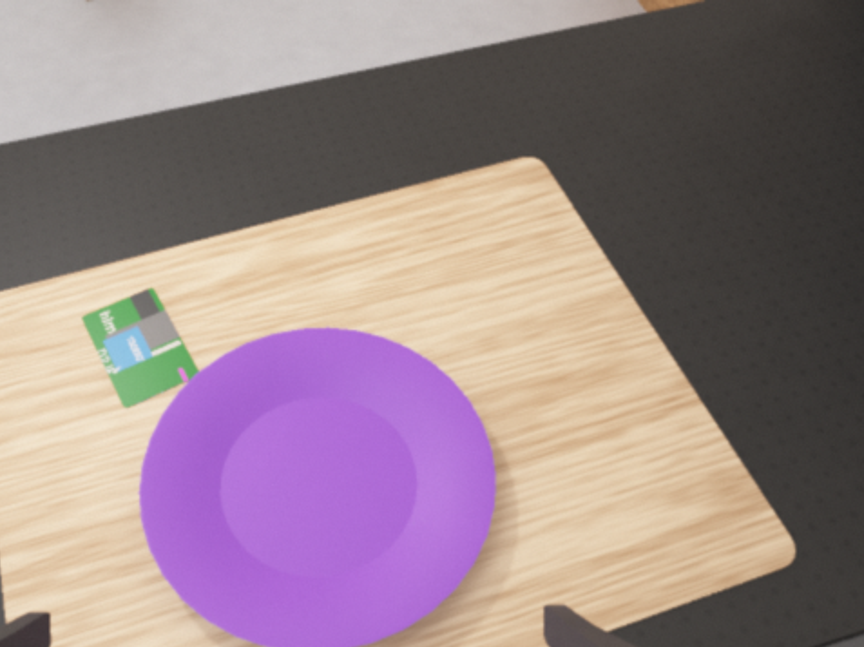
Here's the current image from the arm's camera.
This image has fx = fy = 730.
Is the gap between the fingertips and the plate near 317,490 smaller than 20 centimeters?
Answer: nope
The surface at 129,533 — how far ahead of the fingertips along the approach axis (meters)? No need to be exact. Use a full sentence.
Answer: The approach-axis offset between the TCP and the surface at 129,533 is 0.28 meters.
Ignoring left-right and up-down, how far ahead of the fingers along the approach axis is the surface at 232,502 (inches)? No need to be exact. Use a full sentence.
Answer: The forward distance from the fingertips along the approach axis to the surface at 232,502 is 11 inches.
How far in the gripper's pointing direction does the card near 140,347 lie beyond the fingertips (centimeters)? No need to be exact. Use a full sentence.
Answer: Counting only the direction the gripper points, the card near 140,347 is ahead of the jaw tips by 34 centimeters.
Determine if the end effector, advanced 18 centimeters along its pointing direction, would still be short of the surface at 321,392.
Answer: yep
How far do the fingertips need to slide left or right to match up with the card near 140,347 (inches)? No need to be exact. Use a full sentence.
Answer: Seen from the wrist camera, the card near 140,347 is offset from the fingertips by 5 inches left.
